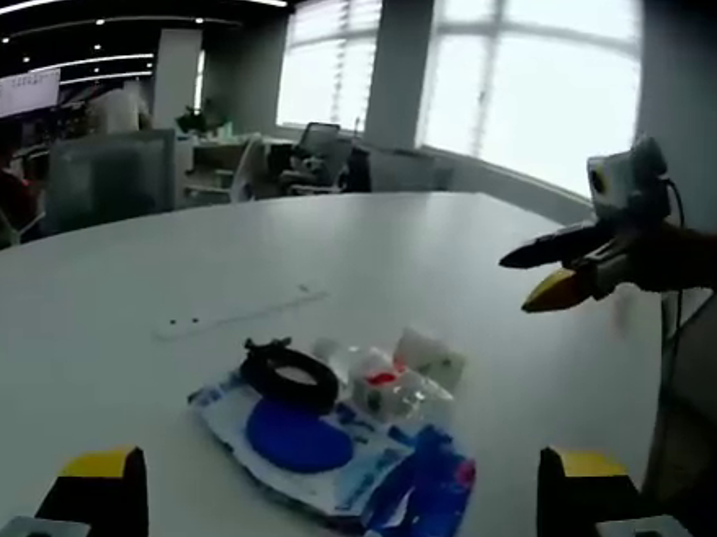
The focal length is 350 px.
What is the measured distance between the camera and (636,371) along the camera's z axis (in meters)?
0.415

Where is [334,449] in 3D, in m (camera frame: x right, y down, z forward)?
(-0.023, 0.166, 0.288)

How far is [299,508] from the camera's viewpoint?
0.788 ft

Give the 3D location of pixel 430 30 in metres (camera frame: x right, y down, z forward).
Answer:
(0.579, -1.972, 2.324)

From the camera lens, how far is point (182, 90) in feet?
14.364

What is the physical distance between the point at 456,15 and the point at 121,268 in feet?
9.532

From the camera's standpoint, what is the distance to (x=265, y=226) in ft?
2.608

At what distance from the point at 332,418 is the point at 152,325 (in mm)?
299

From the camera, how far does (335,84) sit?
337.8cm

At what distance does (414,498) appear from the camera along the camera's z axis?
0.797 feet

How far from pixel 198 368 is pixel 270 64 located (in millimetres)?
4891

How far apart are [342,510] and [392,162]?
2237 millimetres

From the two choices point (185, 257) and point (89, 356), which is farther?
point (185, 257)

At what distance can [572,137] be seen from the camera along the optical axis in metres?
1.803

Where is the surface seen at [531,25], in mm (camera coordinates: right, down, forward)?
(1192, -1724, 1757)

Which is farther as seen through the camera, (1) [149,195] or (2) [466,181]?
(2) [466,181]

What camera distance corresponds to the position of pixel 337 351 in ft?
1.403

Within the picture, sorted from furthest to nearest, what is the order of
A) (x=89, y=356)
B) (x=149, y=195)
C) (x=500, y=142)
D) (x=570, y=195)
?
(x=500, y=142) → (x=570, y=195) → (x=149, y=195) → (x=89, y=356)

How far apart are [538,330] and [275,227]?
0.592 metres

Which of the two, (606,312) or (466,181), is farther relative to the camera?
(466,181)

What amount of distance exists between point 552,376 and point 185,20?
6.126 m

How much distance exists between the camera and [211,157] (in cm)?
285.3

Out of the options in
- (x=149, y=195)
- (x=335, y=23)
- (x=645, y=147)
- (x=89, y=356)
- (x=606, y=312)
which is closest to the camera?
(x=645, y=147)
